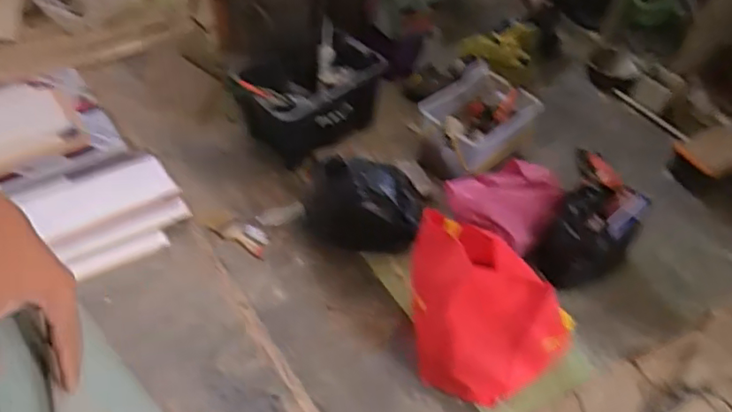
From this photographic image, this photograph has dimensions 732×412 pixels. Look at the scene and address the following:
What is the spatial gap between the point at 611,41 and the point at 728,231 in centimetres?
84.3

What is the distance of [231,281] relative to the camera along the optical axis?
1566mm

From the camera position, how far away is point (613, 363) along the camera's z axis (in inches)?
59.23

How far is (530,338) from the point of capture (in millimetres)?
1301

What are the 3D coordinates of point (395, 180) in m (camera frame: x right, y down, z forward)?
(0.079, -0.068, 1.578)

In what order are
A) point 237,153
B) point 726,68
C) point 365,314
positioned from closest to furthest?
point 365,314 → point 237,153 → point 726,68

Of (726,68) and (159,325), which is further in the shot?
(726,68)

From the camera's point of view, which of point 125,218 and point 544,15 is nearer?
point 125,218

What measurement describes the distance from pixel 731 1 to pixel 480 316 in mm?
1521

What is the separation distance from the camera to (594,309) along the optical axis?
1.628 m

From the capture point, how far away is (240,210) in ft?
5.916

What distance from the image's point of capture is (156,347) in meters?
1.443

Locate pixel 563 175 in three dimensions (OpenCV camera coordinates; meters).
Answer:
(0.667, -0.103, 1.990)

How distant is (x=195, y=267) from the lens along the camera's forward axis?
5.136ft

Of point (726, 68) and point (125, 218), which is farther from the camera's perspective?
point (726, 68)

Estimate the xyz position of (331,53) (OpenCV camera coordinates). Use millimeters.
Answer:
(-111, -487, 1880)

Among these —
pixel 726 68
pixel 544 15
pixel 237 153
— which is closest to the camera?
pixel 237 153

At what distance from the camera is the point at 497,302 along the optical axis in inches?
50.27

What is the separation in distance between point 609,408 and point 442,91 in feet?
3.231

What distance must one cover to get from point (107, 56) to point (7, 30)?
1.408 feet

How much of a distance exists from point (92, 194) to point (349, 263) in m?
0.767

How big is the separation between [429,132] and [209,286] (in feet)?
2.519

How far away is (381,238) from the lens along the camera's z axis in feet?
5.143
